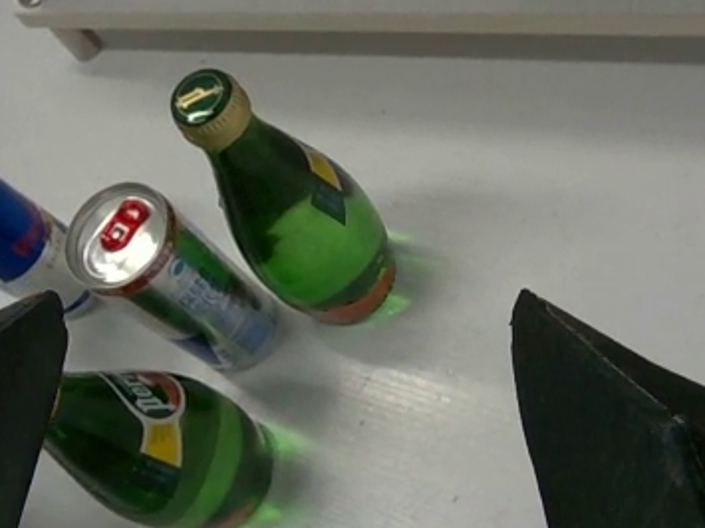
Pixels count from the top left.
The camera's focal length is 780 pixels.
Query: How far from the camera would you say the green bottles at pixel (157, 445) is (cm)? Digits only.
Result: 30.8
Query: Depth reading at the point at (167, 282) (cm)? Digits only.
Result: 33.5
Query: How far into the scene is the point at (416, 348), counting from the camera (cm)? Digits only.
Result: 41.6
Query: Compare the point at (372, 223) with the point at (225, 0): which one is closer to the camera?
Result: point at (372, 223)
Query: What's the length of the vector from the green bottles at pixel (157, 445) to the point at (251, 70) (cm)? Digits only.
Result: 29.2
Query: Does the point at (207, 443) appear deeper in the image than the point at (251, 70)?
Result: no
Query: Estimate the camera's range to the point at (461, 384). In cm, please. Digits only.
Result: 40.3
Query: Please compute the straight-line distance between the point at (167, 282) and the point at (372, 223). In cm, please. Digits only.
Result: 10.0
